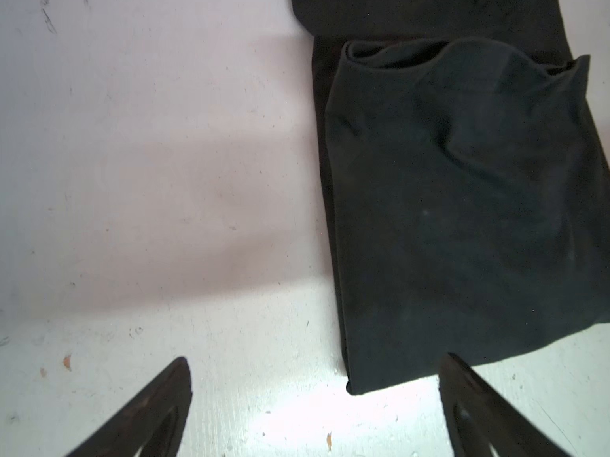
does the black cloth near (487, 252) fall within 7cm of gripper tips no
